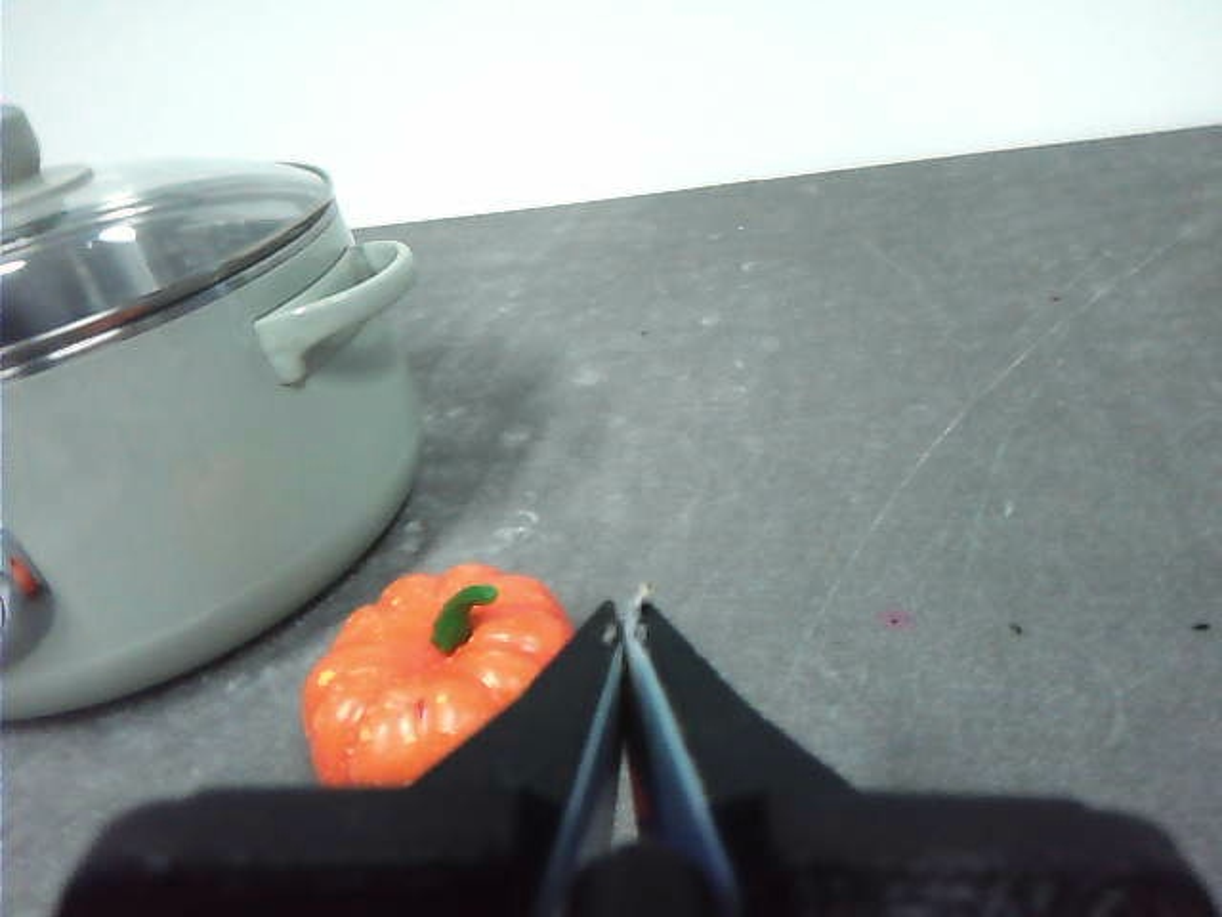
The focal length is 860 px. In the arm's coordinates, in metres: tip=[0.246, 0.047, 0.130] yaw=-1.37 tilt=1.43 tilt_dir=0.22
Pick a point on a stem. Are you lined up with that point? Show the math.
Stem: pixel (451, 629)
Spot straight below the gripper: below the image
Gap right in the image ~ -0.058 m
Gap up in the image ~ 0.082 m
Image right, in the arm's axes = (cos(yaw), sin(yaw)) = (cos(-1.37), sin(-1.37)) = (0.199, -0.980)
Image up, in the arm's axes = (-sin(yaw), cos(yaw)) = (0.980, 0.199)
Move = gap right * image right + gap up * image up = -0.058 * (0.199, -0.980) + 0.082 * (0.980, 0.199) = (0.069, 0.073) m
Goal = tip + move = (0.246, 0.047) + (0.069, 0.073) = (0.315, 0.120) m
Length of the move = sqrt(0.069**2 + 0.073**2) = 0.100 m
Lined up (within 0.02 m)? 0.100 >= 0.02, so no
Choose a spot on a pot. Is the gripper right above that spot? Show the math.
Pot: pixel (214, 409)
Spot straight below the gripper: below the image
Gap right in the image ~ -0.136 m
Gap up in the image ~ 0.147 m
Image right, in the arm's axes = (cos(yaw), sin(yaw)) = (cos(-1.37), sin(-1.37)) = (0.199, -0.980)
Image up, in the arm's axes = (-sin(yaw), cos(yaw)) = (0.980, 0.199)
Move = gap right * image right + gap up * image up = -0.136 * (0.199, -0.980) + 0.147 * (0.980, 0.199) = (0.117, 0.163) m
Goal = tip + move = (0.246, 0.047) + (0.117, 0.163) = (0.363, 0.210) m
Length of the move = sqrt(0.117**2 + 0.163**2) = 0.201 m
Lined up (within 0.02 m)? 0.201 >= 0.02, so no
